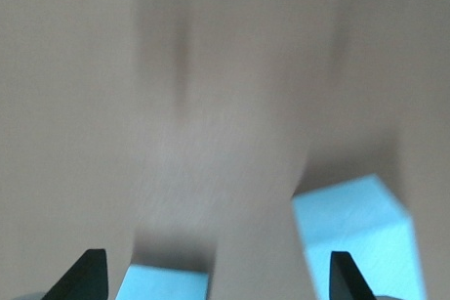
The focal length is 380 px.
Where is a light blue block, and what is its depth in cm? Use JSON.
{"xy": [354, 216], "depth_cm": 22.5}
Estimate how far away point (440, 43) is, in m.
0.24
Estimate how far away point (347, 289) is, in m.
0.12
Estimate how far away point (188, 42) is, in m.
0.24
